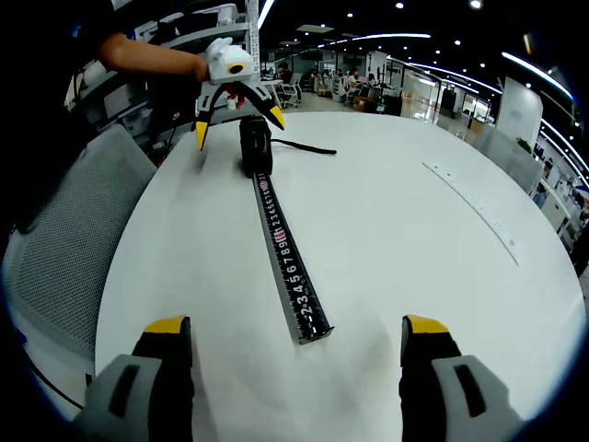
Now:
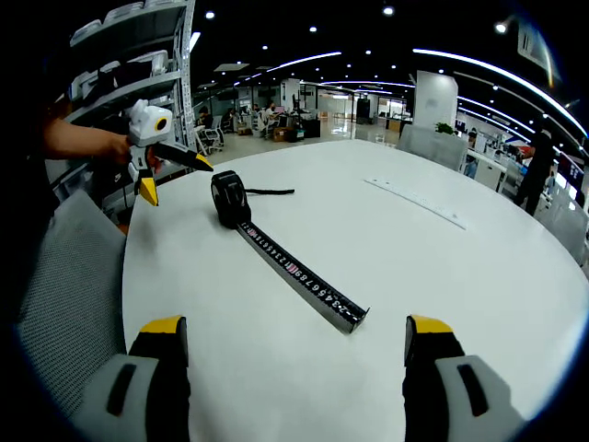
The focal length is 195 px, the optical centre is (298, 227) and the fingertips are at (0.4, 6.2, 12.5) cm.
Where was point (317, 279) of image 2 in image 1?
[298, 259]
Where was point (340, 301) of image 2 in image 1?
[309, 299]
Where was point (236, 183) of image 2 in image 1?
[260, 130]
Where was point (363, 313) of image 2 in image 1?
[326, 328]
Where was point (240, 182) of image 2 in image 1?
[265, 127]
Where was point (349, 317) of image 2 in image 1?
[306, 326]
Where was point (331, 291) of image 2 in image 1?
[305, 281]
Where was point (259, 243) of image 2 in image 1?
[264, 198]
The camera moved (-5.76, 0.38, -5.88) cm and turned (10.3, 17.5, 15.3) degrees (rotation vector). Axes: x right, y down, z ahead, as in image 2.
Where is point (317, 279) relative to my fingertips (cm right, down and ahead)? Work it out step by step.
Match in image 1: (298, 259)
Lens distortion: small
Corrected for the turn = (298, 259) rotated by (-10.3, -17.5, -15.3) degrees = (250, 306)
Parallax in x = 250 - 317 = -67 px
Pixels from centre = 250 - 298 = -48 px
Depth = (focal length * move right - pixels from centre * move ahead) / parallax = (195 * (-5.76) - (-48) * (-5.88)) / (-67) = (-1123.2 - 282.24) / (-67) = -1405.44 / (-67) = 21.0 cm
Right of the camera: about 2.2 cm
Down from the camera: about 5.8 cm
Offset = (right, down, depth) - fingertips = (2.2, 5.8, 21.0) - (0.4, 6.2, 12.5) = (1.8, -0.4, 8.5) cm
Between the fingers? no
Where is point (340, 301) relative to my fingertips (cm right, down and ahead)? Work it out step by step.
Match in image 1: (309, 299)
Lens distortion: small
Corrected for the turn = (309, 299) rotated by (-10.3, -17.5, -15.3) degrees = (273, 346)
Parallax in x = 273 - 340 = -67 px
Pixels from centre = 273 - 298 = -25 px
Depth = (focal length * move right - pixels from centre * move ahead) / parallax = (195 * (-5.76) - (-25) * (-5.88)) / (-67) = (-1123.2 - 147) / (-67) = -1270.2 / (-67) = 19.0 cm
Right of the camera: about 4.5 cm
Down from the camera: about 7.8 cm
Offset = (right, down, depth) - fingertips = (4.5, 7.8, 19.0) - (0.4, 6.2, 12.5) = (4.1, 1.6, 6.5) cm
Between the fingers? no
